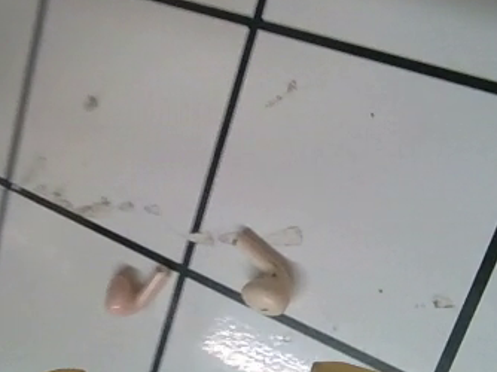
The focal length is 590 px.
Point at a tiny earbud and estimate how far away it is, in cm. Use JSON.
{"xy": [127, 296], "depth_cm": 24.6}
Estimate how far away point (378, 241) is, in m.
0.200
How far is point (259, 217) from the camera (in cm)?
22.0
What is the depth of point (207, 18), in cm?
22.2
